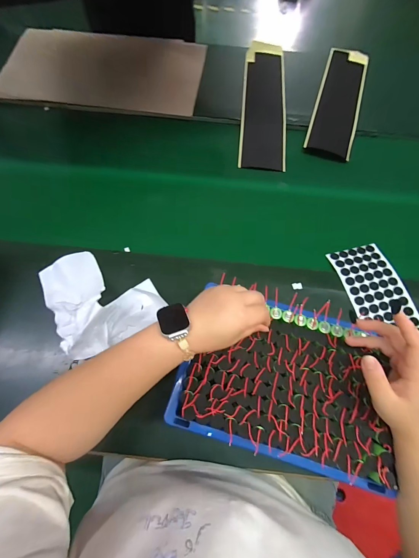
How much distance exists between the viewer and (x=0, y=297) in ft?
1.649

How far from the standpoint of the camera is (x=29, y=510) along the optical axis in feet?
0.673

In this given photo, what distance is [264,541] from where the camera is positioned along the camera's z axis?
229 millimetres

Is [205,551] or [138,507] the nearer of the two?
[205,551]

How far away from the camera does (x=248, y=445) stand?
1.059 feet

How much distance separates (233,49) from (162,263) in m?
1.040

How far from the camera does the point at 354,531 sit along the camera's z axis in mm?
601

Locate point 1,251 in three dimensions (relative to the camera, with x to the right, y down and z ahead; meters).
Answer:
(-0.395, -0.053, 0.492)

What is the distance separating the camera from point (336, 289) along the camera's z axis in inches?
19.44

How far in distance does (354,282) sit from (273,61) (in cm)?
72.5

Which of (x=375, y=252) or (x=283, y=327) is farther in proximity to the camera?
(x=375, y=252)

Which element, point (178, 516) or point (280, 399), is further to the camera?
point (280, 399)

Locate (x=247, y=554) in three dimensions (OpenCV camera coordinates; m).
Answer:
(0.032, 0.231, 0.218)

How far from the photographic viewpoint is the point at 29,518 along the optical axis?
0.202 meters

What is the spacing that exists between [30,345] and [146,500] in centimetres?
32.6

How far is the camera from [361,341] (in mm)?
341

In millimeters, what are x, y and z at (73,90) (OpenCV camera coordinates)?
(-387, -537, 741)

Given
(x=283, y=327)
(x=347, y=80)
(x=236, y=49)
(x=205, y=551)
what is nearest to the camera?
(x=205, y=551)

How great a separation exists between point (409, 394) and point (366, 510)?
53.9cm

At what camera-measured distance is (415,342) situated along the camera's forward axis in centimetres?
27.9

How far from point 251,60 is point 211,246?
0.571m

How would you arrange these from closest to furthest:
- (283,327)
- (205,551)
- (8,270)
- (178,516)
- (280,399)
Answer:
(205,551) → (178,516) → (280,399) → (283,327) → (8,270)

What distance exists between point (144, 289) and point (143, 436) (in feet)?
0.806
